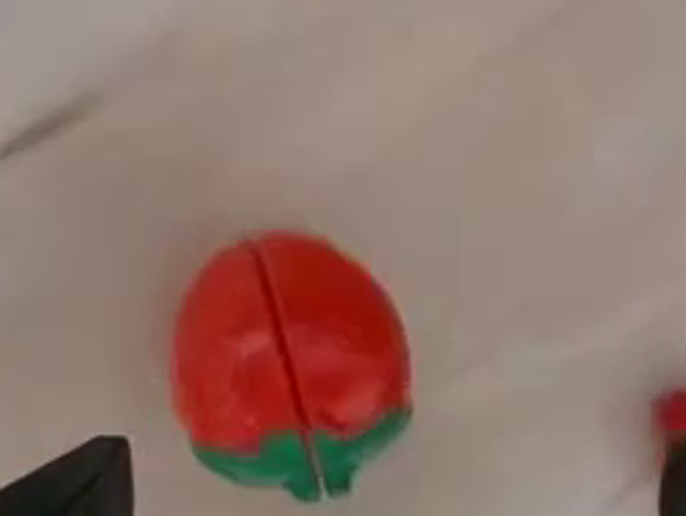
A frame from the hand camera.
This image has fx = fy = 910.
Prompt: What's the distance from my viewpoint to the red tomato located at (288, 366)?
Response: It's about 0.140 m away.

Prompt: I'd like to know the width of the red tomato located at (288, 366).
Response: That'd be about 0.039 m.

